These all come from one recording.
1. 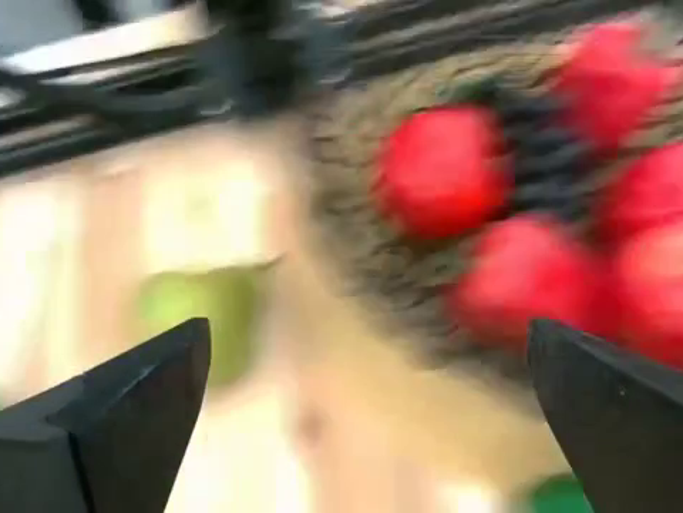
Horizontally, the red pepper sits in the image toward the right.
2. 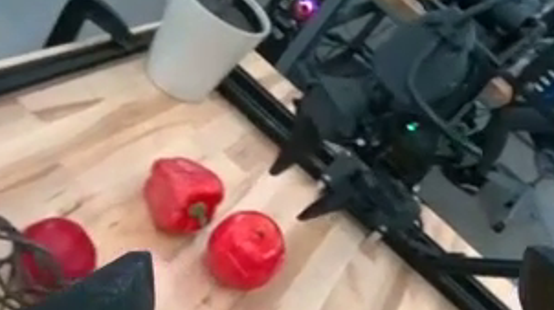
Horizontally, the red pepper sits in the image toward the left.
